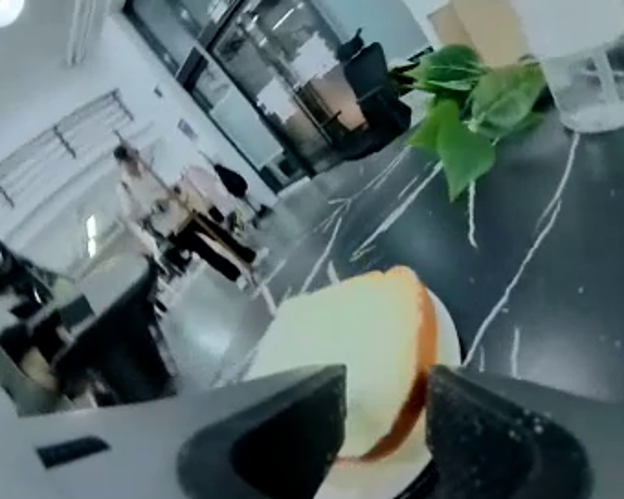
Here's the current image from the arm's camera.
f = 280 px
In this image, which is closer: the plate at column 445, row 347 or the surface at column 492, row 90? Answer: That's the plate at column 445, row 347.
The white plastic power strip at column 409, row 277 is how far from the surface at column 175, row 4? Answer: I can't see the white plastic power strip here.
